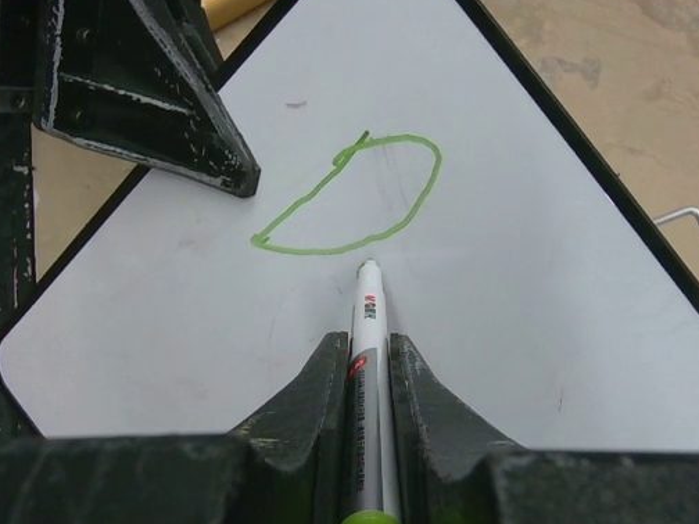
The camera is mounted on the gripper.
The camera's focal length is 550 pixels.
Where along the depth axis is pixel column 444, row 165, counting from the camera (centimetres)?
18.5 cm.
Let me know the depth of pixel column 362, row 398. Give it in centimetres.
10.9 cm.
At what distance from the camera does pixel column 17, row 229 appear (centimetres)?
38.4 cm.
Between pixel column 624, row 64 and pixel column 68, row 81, what's closest to the camera?
Pixel column 68, row 81.
Depth check: is pixel column 153, row 146 in front of pixel column 286, row 438 from the camera's point of view? True or false?
False.
How far is it from pixel column 286, row 438 over to pixel column 68, row 81 (centimetres)?
17.1 cm.
I'm wondering how far pixel column 153, row 146 is from pixel column 444, row 165. Give it in centimetres.
10.7 cm.
